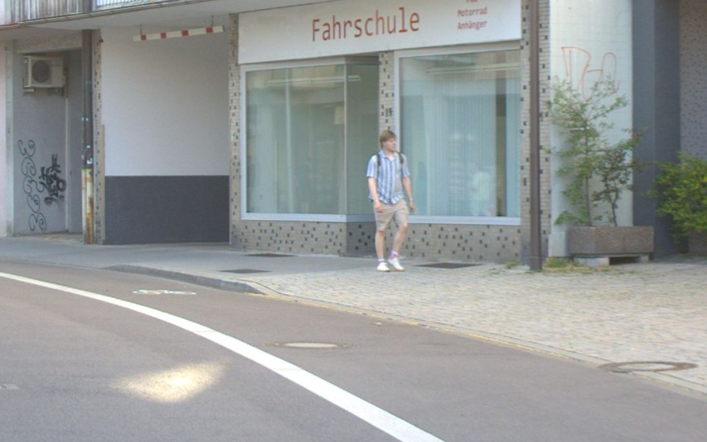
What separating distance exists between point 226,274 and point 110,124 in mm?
10096

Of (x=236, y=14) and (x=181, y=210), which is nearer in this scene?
(x=236, y=14)

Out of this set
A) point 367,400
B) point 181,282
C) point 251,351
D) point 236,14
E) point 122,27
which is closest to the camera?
point 367,400

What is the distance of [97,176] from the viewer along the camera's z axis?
42.7 m

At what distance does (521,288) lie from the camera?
1011 inches

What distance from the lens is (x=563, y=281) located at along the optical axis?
86.1 ft

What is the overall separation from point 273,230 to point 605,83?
7579mm

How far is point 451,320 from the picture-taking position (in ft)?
74.3

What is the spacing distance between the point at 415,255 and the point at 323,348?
10.6 m

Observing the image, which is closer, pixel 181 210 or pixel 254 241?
pixel 254 241

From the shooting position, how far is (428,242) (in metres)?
31.5

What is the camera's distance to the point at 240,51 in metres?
40.3

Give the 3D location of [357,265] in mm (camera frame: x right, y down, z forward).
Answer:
(58, 574, 29187)

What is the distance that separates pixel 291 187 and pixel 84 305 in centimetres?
1233

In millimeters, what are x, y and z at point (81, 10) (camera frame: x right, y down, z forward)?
(-4733, -3657, 38720)

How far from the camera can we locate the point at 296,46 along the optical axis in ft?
112

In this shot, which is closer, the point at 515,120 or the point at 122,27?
the point at 515,120

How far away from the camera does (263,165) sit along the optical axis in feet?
115

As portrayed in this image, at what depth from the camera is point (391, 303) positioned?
969 inches

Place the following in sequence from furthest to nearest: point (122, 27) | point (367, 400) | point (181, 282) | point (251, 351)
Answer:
1. point (122, 27)
2. point (181, 282)
3. point (251, 351)
4. point (367, 400)

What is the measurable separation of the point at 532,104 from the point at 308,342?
11.7 meters

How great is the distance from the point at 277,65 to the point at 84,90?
26.9 feet

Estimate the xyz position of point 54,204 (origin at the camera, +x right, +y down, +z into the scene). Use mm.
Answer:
(-5691, -313, 42292)
